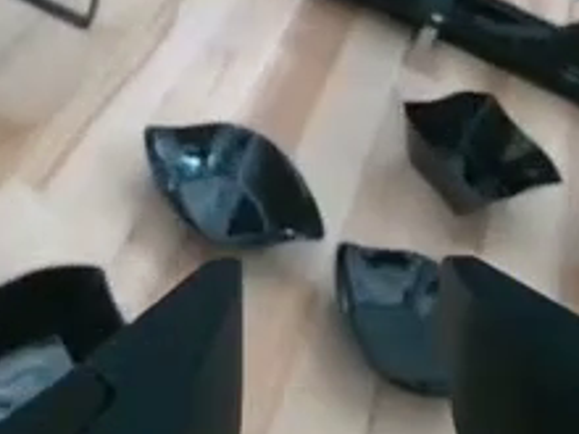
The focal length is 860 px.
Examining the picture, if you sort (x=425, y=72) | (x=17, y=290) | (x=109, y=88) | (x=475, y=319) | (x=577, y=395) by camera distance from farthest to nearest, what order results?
(x=425, y=72) > (x=109, y=88) > (x=17, y=290) > (x=475, y=319) > (x=577, y=395)

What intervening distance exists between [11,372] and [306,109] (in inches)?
10.80

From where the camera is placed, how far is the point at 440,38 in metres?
0.684

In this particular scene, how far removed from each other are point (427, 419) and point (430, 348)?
3.6cm

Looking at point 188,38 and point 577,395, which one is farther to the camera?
point 188,38

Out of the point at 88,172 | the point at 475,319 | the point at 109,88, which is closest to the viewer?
the point at 475,319

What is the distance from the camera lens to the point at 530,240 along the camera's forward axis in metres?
0.559

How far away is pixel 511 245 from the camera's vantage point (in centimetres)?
54.9

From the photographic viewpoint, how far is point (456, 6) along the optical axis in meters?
0.685

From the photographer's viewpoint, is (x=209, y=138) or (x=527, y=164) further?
(x=527, y=164)

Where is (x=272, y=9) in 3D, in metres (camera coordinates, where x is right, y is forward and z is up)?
(-0.013, 0.635, 0.157)

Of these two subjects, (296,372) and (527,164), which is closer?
(296,372)

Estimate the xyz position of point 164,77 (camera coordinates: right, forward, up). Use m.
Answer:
(-0.080, 0.540, 0.090)

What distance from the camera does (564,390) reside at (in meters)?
0.073

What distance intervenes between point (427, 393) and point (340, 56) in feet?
0.923

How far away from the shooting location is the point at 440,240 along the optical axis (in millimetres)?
530

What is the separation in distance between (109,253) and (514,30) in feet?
1.340

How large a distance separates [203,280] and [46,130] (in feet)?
1.321

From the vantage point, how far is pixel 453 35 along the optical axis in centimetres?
68.0

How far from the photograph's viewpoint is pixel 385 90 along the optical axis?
61.5 centimetres

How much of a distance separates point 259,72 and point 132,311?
0.221 m

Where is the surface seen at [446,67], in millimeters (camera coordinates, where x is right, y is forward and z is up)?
(122, 662, 118)

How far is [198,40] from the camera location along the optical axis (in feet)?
1.894
